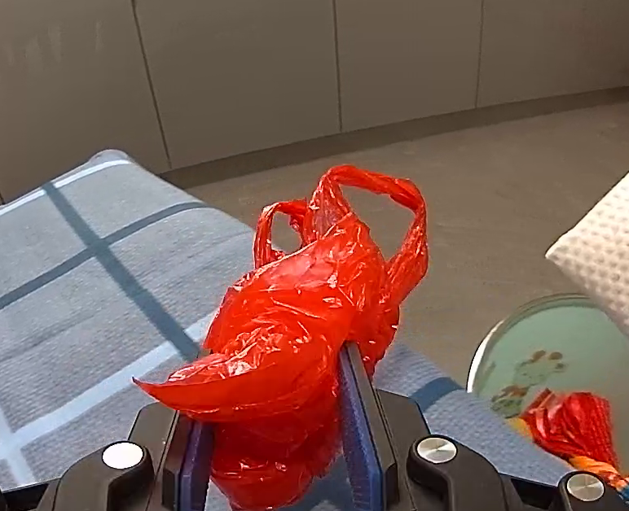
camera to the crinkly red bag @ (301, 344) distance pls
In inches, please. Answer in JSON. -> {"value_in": 4}
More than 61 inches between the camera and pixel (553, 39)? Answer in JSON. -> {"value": false}
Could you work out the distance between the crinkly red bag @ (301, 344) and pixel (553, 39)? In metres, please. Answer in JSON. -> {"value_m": 1.47}
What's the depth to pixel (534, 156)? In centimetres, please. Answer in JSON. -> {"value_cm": 126}
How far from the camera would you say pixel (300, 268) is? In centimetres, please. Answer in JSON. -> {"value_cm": 13}
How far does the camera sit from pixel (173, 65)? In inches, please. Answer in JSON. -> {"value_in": 39}
